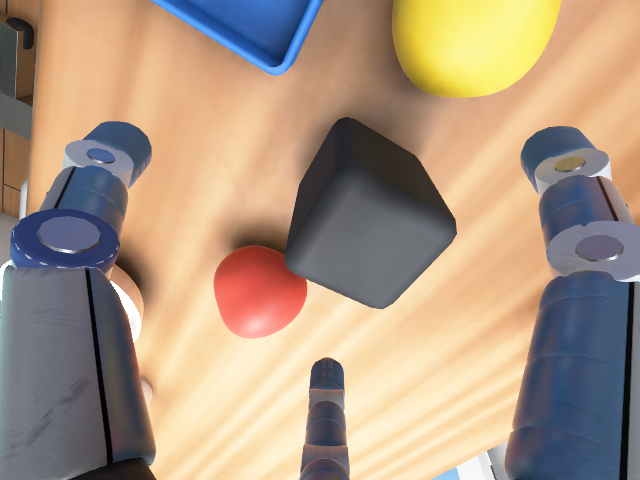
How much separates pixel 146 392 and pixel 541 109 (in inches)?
17.82

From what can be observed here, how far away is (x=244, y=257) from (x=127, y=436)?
0.185m

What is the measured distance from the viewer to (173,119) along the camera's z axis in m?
0.212

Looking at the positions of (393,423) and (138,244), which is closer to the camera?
(138,244)

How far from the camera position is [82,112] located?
21.1 centimetres

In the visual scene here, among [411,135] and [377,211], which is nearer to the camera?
[377,211]

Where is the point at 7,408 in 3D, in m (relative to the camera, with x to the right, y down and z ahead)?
(-0.045, 0.024, 0.047)

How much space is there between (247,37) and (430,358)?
321mm

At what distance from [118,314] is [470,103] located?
21.3 centimetres

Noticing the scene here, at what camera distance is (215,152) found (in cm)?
22.3

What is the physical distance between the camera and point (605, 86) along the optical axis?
0.192 metres

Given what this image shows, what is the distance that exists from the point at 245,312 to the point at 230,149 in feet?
0.362

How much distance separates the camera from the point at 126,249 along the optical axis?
0.894 feet

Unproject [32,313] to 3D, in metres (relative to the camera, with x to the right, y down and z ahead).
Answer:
(-0.048, 0.012, 0.054)

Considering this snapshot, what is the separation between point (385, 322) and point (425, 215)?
19.3cm

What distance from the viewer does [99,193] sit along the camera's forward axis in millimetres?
81

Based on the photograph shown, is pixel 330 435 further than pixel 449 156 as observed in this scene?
No

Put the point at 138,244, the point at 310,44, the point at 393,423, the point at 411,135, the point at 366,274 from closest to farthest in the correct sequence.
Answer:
the point at 366,274 < the point at 310,44 < the point at 411,135 < the point at 138,244 < the point at 393,423

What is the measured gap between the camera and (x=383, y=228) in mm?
141

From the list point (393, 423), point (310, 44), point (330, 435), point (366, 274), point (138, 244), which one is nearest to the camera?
point (330, 435)

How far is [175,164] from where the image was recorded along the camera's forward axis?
229 mm

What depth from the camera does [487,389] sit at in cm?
36.4

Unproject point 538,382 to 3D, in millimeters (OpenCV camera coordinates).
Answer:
(36, 23, 53)
